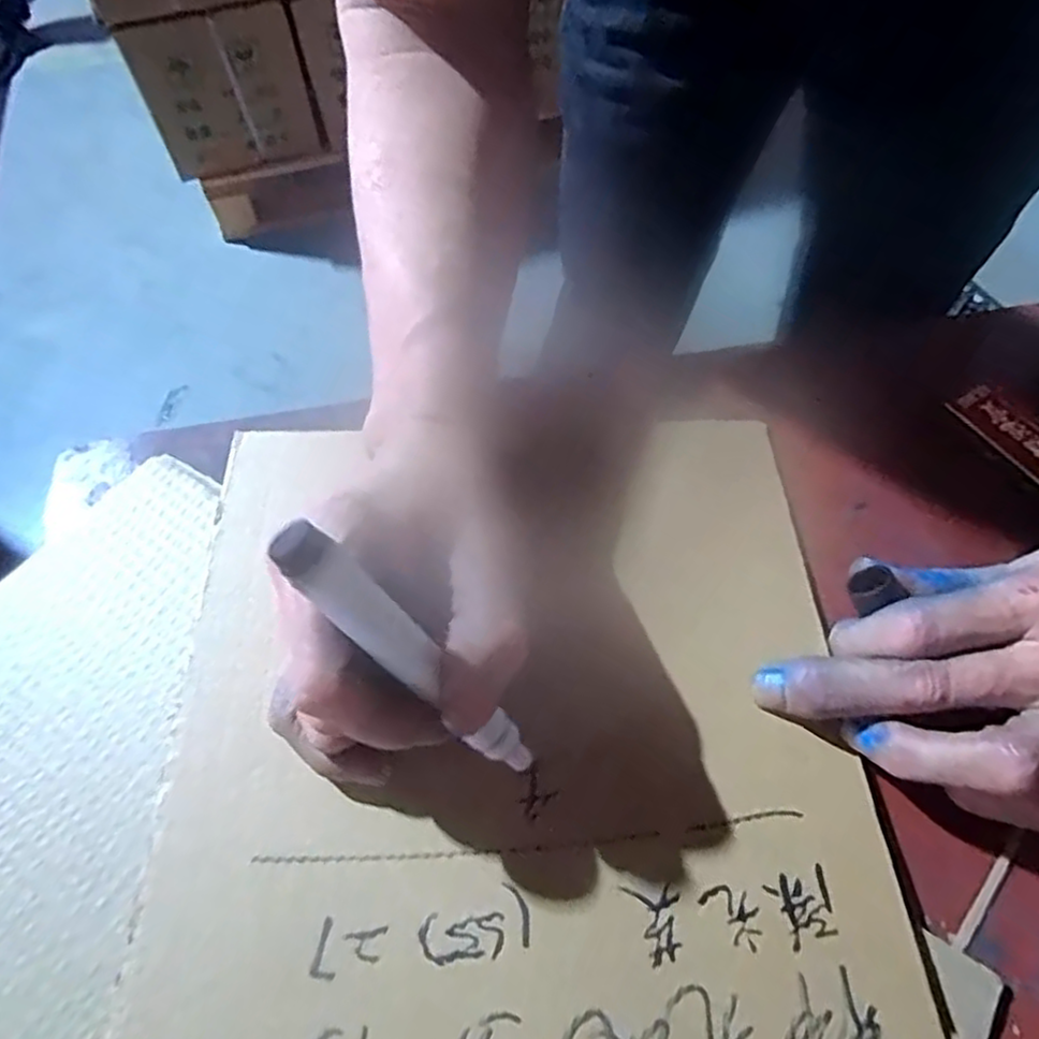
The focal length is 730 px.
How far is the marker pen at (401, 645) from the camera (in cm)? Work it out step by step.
Edge pixels: (278, 530), (531, 766)
Physical size parallel to the image plane ≈ 10.3 cm
Apparent size = √((531 - 278)² + (766 - 530)²) = 346 px
Distance from the camera = focal length · physical size / apparent size = 730 · 10.3 / 346 = 21.7 cm
